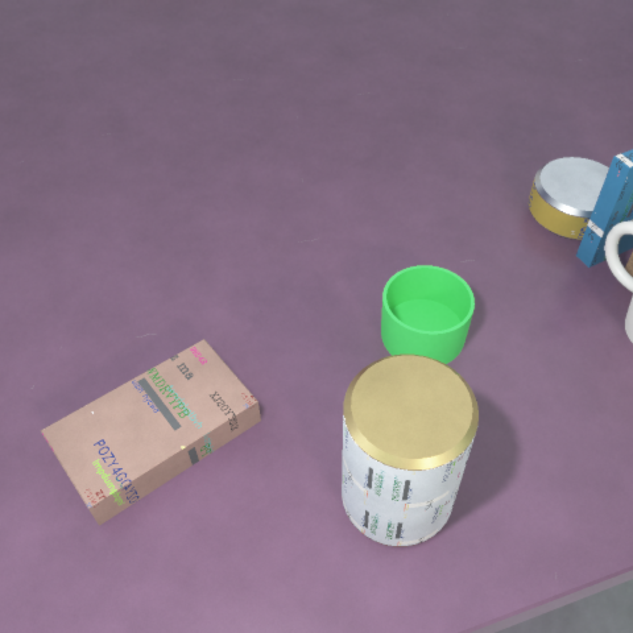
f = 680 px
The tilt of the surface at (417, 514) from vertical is 0 degrees.
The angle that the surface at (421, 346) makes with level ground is 89 degrees.
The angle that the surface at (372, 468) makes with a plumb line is 0 degrees.
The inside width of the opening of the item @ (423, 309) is 6.3 centimetres.
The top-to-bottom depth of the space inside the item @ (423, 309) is 3.6 centimetres.
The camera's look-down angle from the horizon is 50 degrees.
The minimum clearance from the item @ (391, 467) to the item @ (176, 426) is 7.3 centimetres.
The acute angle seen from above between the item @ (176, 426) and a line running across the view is 37 degrees.
